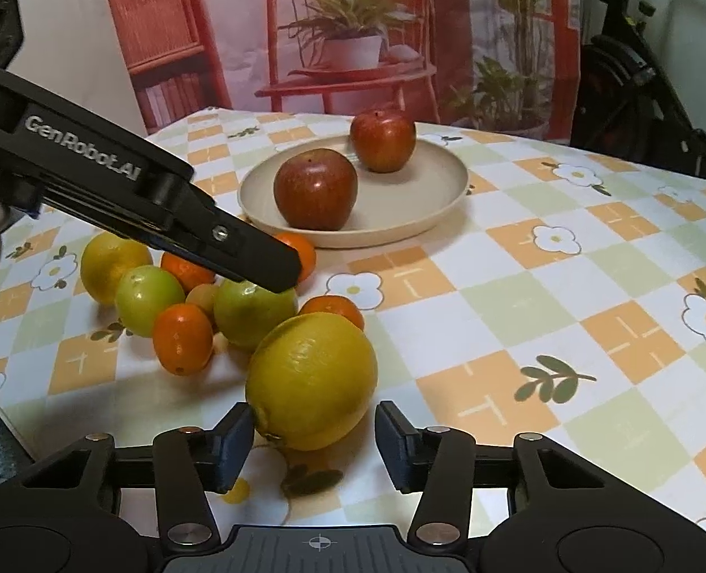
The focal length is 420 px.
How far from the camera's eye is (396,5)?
0.852 meters

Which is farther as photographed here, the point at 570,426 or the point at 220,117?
the point at 220,117

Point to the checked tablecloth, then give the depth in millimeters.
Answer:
(559, 313), 238 millimeters

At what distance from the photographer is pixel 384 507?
0.527ft

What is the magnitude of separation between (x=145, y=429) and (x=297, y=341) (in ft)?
0.396

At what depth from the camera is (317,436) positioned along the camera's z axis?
0.455 ft

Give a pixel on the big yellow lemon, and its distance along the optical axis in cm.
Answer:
(312, 380), 13.7 cm

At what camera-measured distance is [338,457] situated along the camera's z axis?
0.181 metres

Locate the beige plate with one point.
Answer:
(434, 200)

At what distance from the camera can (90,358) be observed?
0.790 feet

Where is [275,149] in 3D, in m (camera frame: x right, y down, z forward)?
(-0.091, -0.167, 0.486)

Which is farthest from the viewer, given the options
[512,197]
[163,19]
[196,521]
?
[163,19]

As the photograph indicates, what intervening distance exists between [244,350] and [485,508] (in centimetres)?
15.6

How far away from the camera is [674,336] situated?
0.210 m

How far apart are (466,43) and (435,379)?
1.043 metres

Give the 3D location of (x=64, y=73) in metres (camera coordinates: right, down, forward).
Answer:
(-0.843, -0.665, 0.930)

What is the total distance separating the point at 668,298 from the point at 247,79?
926 mm

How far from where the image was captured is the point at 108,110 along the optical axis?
3.432ft

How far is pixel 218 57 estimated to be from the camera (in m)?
0.821

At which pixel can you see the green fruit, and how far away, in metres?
(250, 313), 0.211 metres

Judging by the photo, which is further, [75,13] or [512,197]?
[75,13]
